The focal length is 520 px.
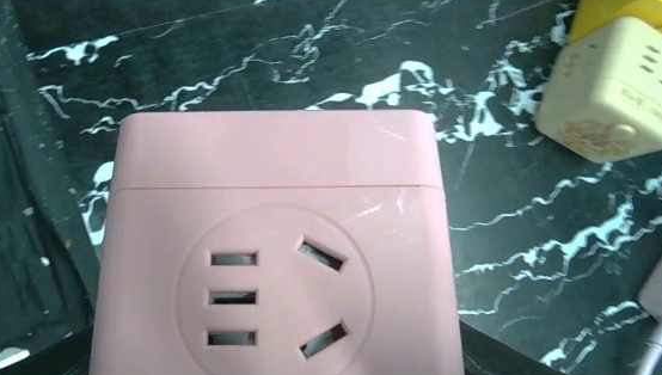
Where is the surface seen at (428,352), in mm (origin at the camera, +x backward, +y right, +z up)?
(-79, 15, -25)

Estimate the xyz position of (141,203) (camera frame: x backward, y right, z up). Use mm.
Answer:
(-83, -31, -3)

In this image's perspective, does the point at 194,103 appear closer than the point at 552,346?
Yes

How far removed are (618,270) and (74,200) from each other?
340 mm

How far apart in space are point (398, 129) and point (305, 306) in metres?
0.037

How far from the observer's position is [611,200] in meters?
0.357

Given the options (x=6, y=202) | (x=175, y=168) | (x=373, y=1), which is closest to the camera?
(x=175, y=168)

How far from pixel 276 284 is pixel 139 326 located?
0.022 metres

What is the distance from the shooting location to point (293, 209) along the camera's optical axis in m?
0.086

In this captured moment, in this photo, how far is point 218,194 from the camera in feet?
0.282

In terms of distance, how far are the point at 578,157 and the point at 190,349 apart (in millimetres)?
334

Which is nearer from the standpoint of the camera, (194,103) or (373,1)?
(194,103)

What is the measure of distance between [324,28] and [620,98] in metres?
0.165

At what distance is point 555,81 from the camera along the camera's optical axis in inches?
13.19

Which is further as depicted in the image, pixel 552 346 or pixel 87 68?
pixel 552 346

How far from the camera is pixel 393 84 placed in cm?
31.7

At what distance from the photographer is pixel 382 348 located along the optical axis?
3.09 inches

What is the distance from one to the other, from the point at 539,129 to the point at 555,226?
0.063 metres

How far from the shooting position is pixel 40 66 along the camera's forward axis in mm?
257

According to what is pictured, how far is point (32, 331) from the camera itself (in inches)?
9.65

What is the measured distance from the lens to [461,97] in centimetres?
33.0

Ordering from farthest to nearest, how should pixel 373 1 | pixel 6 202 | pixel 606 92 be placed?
pixel 373 1 → pixel 606 92 → pixel 6 202

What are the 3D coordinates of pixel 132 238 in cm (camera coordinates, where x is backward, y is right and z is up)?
(-8.1, -3.2, -0.8)
